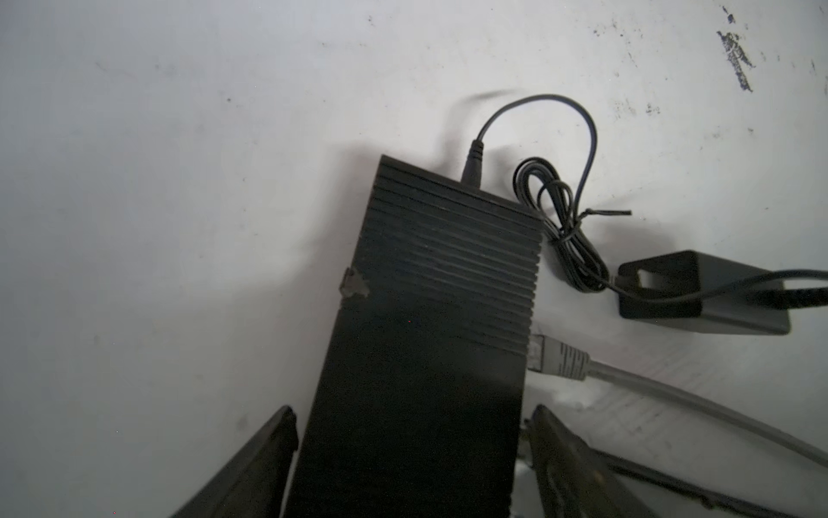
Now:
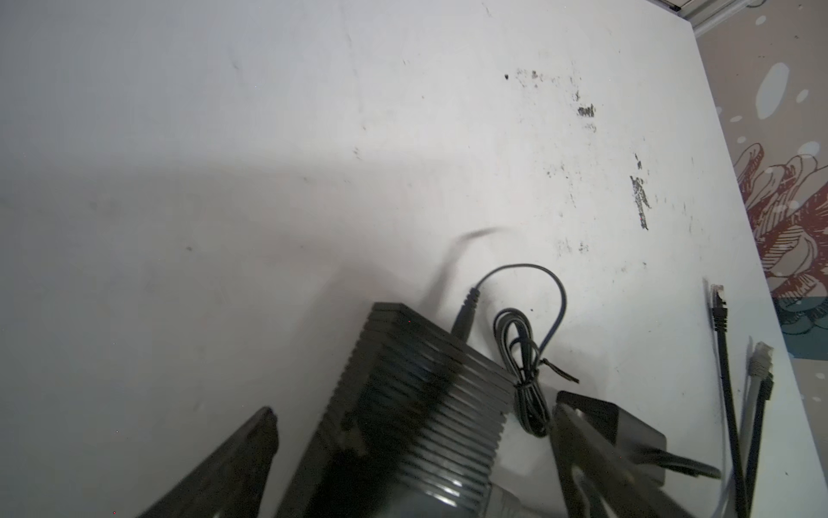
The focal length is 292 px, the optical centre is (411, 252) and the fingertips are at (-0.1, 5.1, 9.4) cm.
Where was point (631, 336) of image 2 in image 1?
[736, 211]
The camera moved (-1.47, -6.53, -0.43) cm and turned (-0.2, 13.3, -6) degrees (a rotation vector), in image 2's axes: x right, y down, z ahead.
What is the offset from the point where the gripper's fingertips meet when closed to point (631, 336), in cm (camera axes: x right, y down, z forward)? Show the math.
Match in image 1: (736, 211)
Lens distortion: small, but non-square pixels can throw off triangulation
Depth ≈ 22.3 cm
Right of the camera ≈ 16.9 cm
Down from the camera ≈ 6.0 cm
Offset = (right, down, depth) - fingertips = (16.9, 6.0, 22.3) - (-0.1, 5.1, 9.4) = (17.0, 0.9, 12.9) cm
Between the fingers? no
